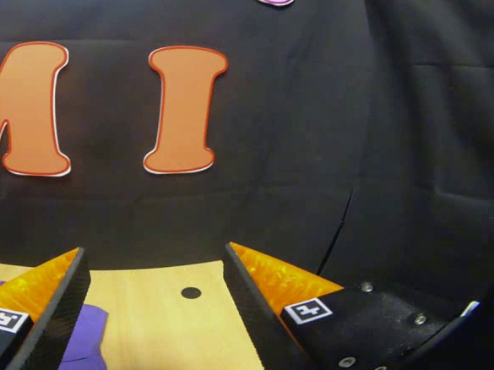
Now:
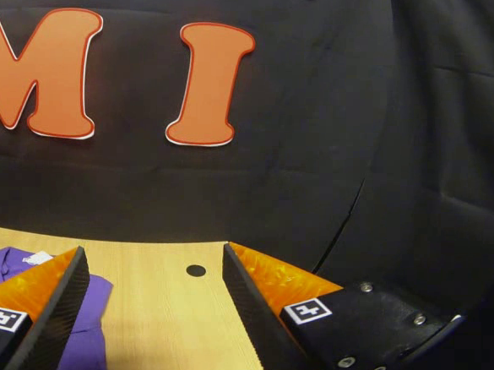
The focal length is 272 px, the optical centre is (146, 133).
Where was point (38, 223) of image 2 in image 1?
[27, 257]
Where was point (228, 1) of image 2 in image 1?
[196, 21]
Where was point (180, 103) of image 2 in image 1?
[155, 132]
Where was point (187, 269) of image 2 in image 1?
[182, 292]
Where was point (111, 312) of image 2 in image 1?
[109, 338]
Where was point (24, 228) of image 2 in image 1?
[14, 262]
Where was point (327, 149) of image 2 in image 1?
[311, 162]
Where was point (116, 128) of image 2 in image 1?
[93, 162]
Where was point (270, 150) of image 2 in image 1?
[253, 169]
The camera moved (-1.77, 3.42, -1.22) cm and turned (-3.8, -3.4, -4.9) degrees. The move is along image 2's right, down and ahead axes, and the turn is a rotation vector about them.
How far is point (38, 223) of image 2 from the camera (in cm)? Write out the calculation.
In image 1: (27, 257)
Lens distortion: too large to triangulate
Estimated depth ≈ 69.5 cm
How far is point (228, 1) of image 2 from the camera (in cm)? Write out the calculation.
In image 1: (196, 21)
Lens distortion: too large to triangulate
Estimated depth ≈ 48.7 cm
